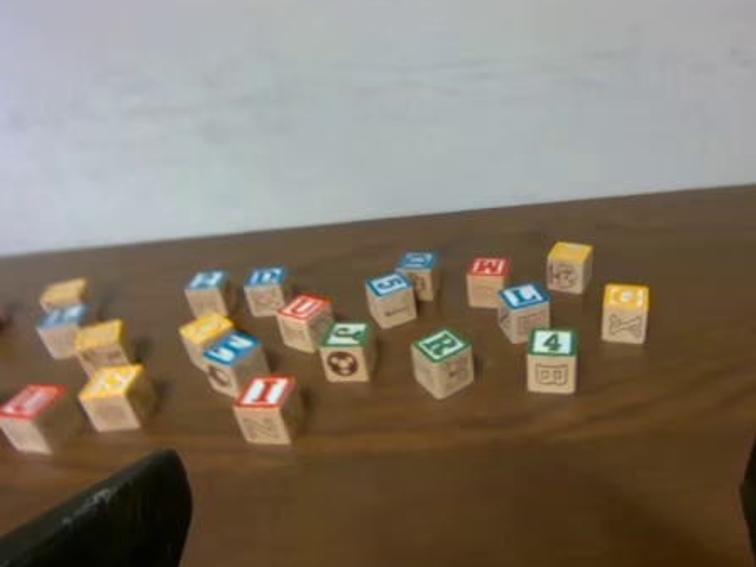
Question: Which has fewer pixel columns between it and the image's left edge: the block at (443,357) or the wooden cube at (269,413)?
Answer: the wooden cube

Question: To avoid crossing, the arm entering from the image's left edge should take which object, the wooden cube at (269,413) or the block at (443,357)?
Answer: the wooden cube

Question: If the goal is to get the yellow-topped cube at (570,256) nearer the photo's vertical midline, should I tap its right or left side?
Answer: right

